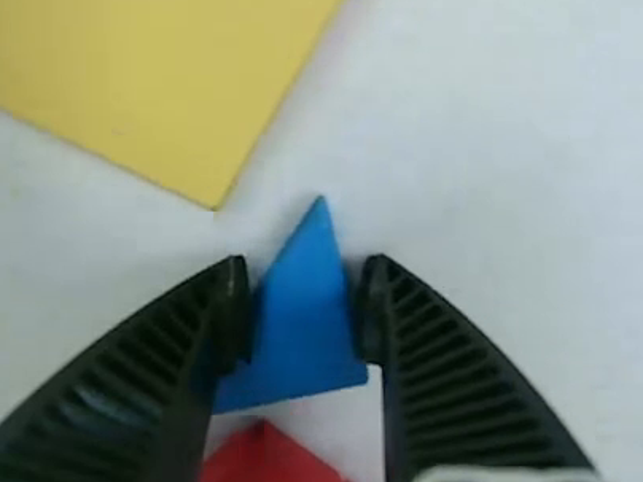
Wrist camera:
Question: Does the camera see the spot at (403, 361) from a shorter distance than the small blue triangle at (303, 320)?
A. Yes
B. No
Answer: A.

Question: Can you tell how far the yellow triangle at (147, 26) is from the camera?
A. 0.157 m
B. 0.392 m
C. 0.248 m
D. 0.099 m
Answer: D.

Question: What's the distance between the small blue triangle at (303, 320) and the yellow triangle at (147, 26)?
A. 0.053 m
B. 0.113 m
Answer: A.

Question: How distant is the spot at (516, 237) from the spot at (129, 401)?
A. 0.117 m
B. 0.018 m
C. 0.034 m
D. 0.063 m
Answer: D.

Question: What's the camera's distance to the spot at (252, 412)?
A. 0.137 m
B. 0.093 m
Answer: A.

Question: So how far away from us is the spot at (505, 115) in this picture?
A. 0.105 m
B. 0.072 m
C. 0.151 m
D. 0.218 m
Answer: A.

Question: Is the spot at (129, 401) located more distant from the camera compared to the spot at (389, 277)?
A. No
B. Yes
Answer: A.

Question: Along the viewing direction, how far away is the spot at (516, 237)?
A. 0.115 m
B. 0.193 m
C. 0.323 m
Answer: A.

